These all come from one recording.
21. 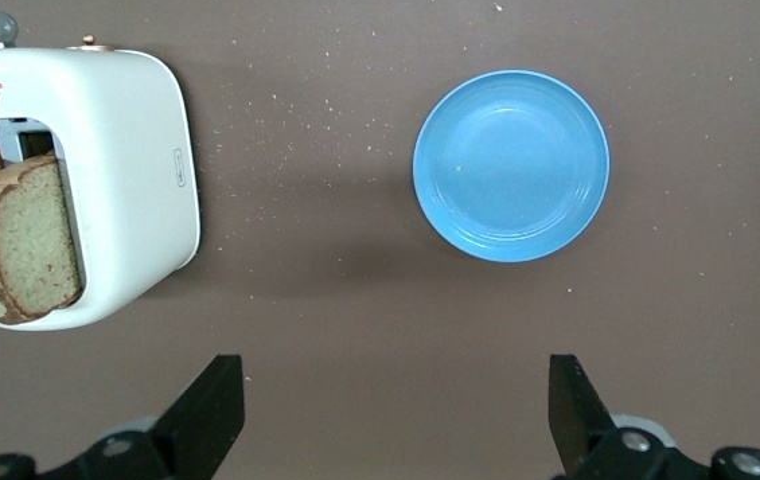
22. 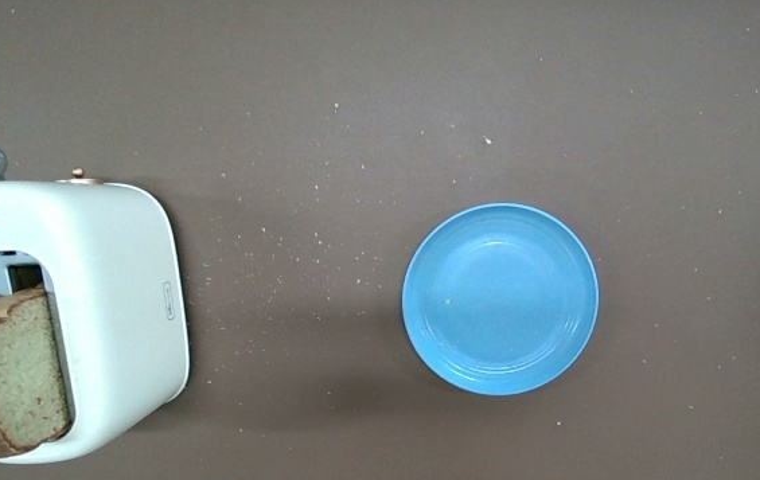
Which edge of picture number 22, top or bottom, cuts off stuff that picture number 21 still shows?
Bottom
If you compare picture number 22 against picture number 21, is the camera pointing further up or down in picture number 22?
Up
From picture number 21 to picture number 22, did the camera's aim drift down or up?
Up
